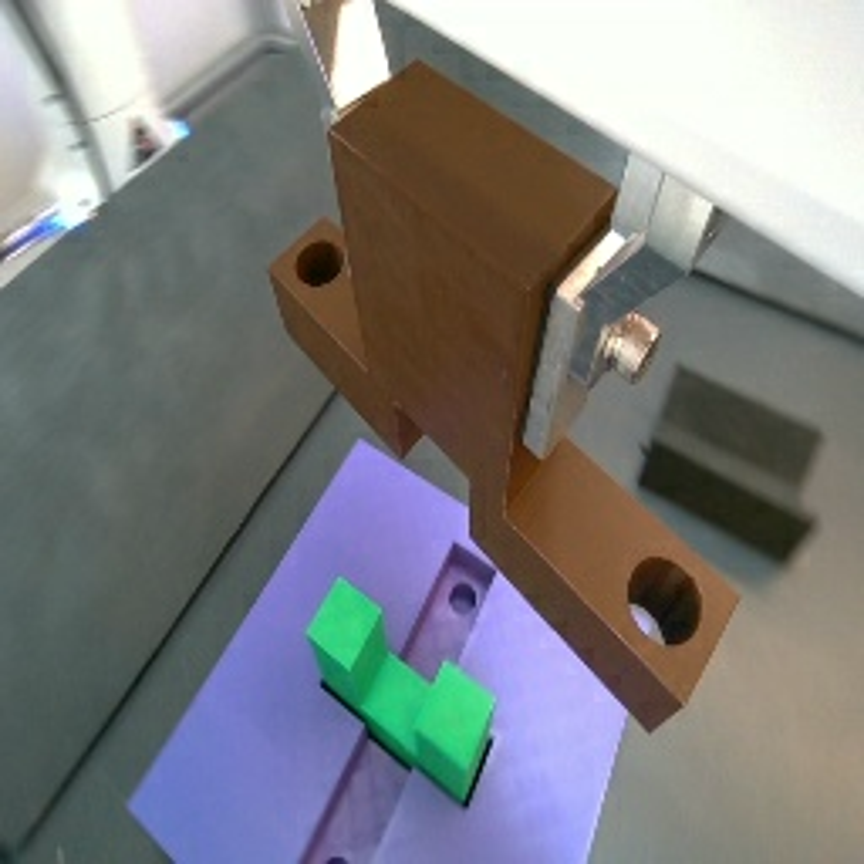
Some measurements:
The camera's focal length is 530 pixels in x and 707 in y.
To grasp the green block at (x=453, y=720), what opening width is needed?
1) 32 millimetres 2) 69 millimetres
1) 32 millimetres
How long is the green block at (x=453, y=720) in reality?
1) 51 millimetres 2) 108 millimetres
1) 51 millimetres
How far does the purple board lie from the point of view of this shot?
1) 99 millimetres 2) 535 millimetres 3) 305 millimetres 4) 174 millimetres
3) 305 millimetres
